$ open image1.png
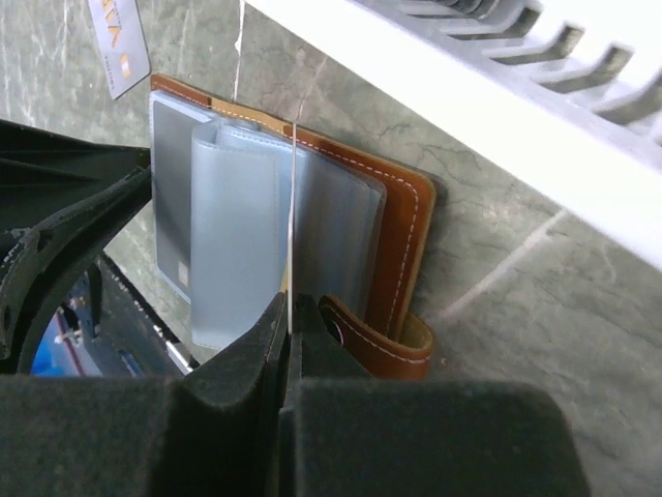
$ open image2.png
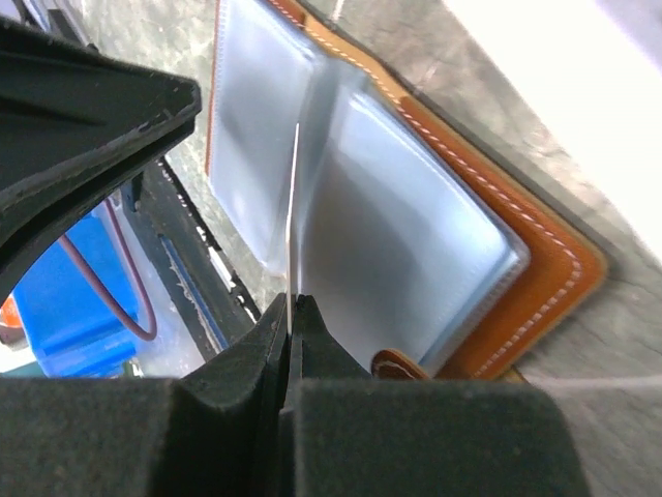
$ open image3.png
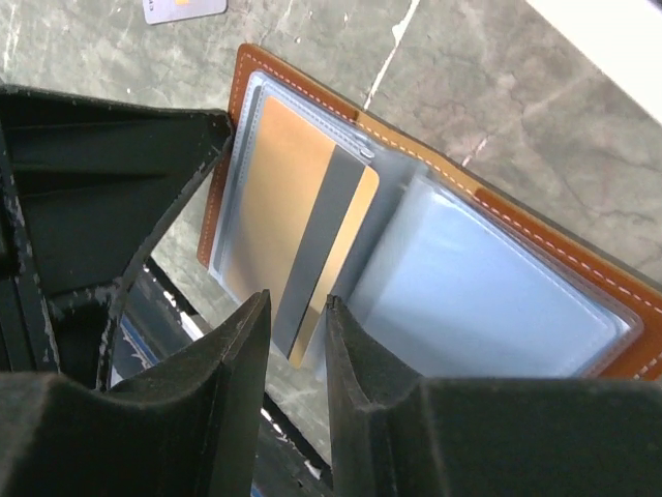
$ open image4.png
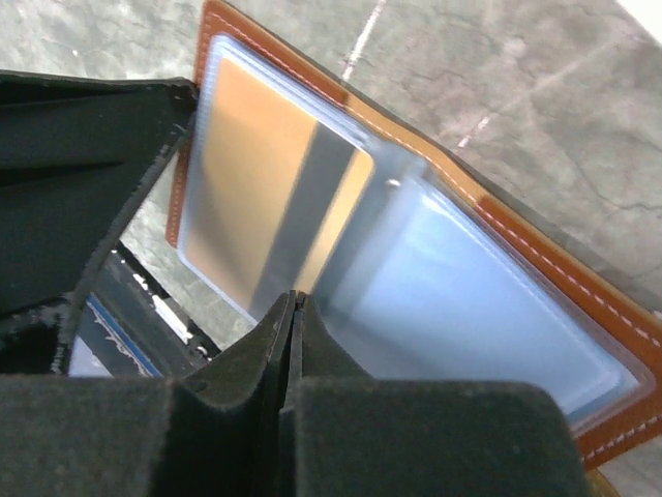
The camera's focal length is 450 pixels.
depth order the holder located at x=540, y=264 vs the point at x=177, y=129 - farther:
The point at x=177, y=129.
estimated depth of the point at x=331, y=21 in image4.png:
4.5 inches.
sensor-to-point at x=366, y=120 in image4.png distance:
4.6 inches.
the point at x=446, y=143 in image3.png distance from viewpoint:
5.0 inches.
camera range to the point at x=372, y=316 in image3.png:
5.9 inches.
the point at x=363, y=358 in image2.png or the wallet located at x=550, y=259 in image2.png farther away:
The point at x=363, y=358 in image2.png.
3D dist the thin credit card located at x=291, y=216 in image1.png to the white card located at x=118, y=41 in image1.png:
6.4 inches.
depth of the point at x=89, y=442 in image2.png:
1.2 inches.
